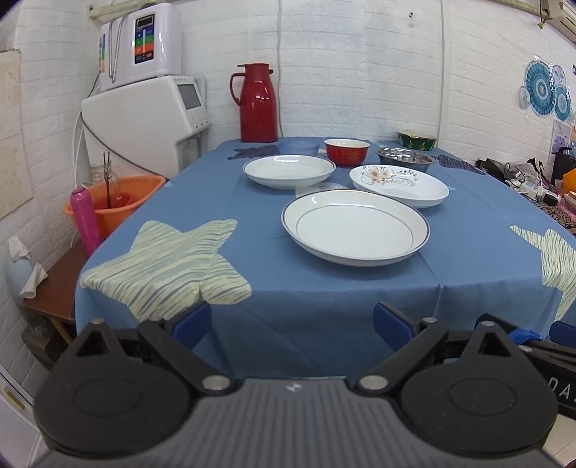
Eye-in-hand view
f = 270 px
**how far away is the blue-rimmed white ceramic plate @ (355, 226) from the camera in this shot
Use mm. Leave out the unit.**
338

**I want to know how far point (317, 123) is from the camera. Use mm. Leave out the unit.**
979

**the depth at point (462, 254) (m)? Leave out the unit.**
0.293

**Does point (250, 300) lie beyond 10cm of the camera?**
Yes

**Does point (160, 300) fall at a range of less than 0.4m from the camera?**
Yes

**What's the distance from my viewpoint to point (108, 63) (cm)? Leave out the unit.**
60.3

